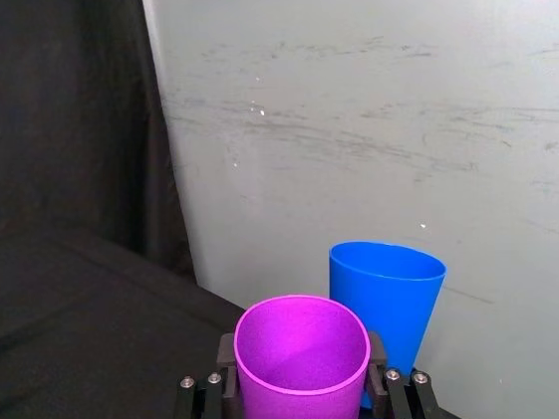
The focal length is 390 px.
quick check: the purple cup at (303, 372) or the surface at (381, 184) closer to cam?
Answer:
The purple cup at (303, 372) is the nearer one.
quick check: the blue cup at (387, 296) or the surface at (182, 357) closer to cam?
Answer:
The blue cup at (387, 296) is the nearer one.
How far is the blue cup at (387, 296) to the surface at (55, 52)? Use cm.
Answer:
I get 75.1 cm.
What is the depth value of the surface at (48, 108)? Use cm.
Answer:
It's about 71.5 cm away.
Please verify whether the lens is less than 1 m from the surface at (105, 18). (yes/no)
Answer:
yes
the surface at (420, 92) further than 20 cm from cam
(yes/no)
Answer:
yes
